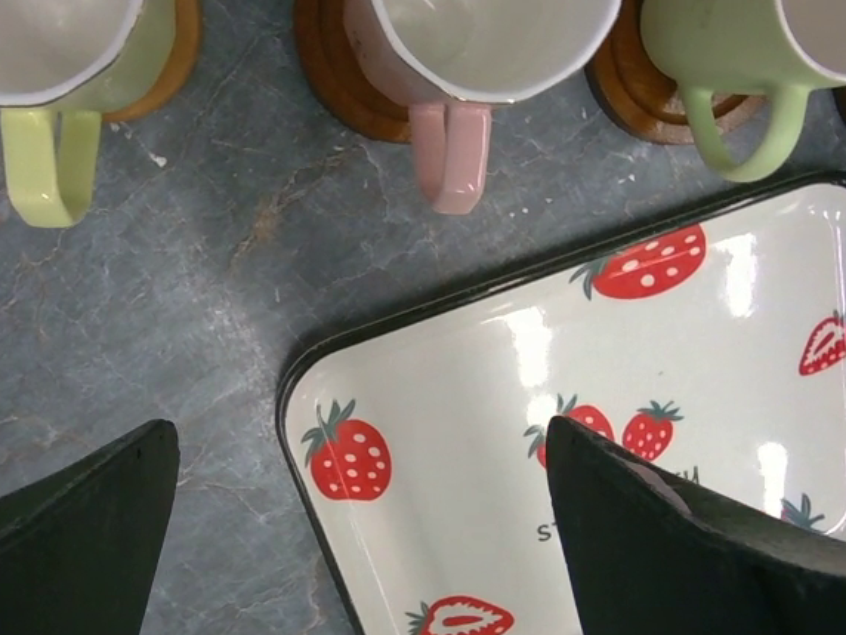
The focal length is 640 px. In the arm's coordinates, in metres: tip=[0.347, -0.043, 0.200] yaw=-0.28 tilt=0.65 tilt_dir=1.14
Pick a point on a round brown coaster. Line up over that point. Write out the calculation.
Round brown coaster: pixel (188, 31)
Where the gripper would land: (318, 297)
Error right in the picture ≈ -0.055 m
Error up in the picture ≈ 0.124 m
Picture right, in the arm's axes = (cos(yaw), sin(yaw)) = (cos(-0.28), sin(-0.28)) = (0.961, -0.276)
Picture up, in the arm's axes = (-sin(yaw), cos(yaw)) = (0.276, 0.961)
Move = error right × picture right + error up × picture up = -0.055 × (0.961, -0.276) + 0.124 × (0.276, 0.961) = (-0.019, 0.134) m
New position = tip + move = (0.347, -0.043) + (-0.019, 0.134) = (0.328, 0.091) m
Length of the move = √((-0.019)² + 0.134²) = 0.135 m
Lined up already (within 0.02 m)? 0.135 ≥ 0.02, so no
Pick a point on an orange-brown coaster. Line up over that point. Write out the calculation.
Orange-brown coaster: pixel (632, 91)
Where the gripper would land: (318, 297)
Error right in the picture ≈ 0.157 m
Error up in the picture ≈ 0.102 m
Picture right, in the arm's axes = (cos(yaw), sin(yaw)) = (cos(-0.28), sin(-0.28)) = (0.961, -0.276)
Picture up, in the arm's axes = (-sin(yaw), cos(yaw)) = (0.276, 0.961)
Move = error right × picture right + error up × picture up = 0.157 × (0.961, -0.276) + 0.102 × (0.276, 0.961) = (0.179, 0.055) m
New position = tip + move = (0.347, -0.043) + (0.179, 0.055) = (0.526, 0.012) m
Length of the move = √(0.179² + 0.055²) = 0.187 m
Lined up already (within 0.02 m)? 0.187 ≥ 0.02, so no
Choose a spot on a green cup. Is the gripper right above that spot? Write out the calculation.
Green cup: pixel (777, 43)
Where the gripper would land: (318, 297)
Error right in the picture ≈ 0.159 m
Error up in the picture ≈ 0.105 m
Picture right, in the arm's axes = (cos(yaw), sin(yaw)) = (cos(-0.28), sin(-0.28)) = (0.961, -0.276)
Picture up, in the arm's axes = (-sin(yaw), cos(yaw)) = (0.276, 0.961)
Move = error right × picture right + error up × picture up = 0.159 × (0.961, -0.276) + 0.105 × (0.276, 0.961) = (0.182, 0.057) m
New position = tip + move = (0.347, -0.043) + (0.182, 0.057) = (0.529, 0.014) m
Length of the move = √(0.182² + 0.057²) = 0.191 m
Lined up (within 0.02 m)? 0.191 ≥ 0.02, so no
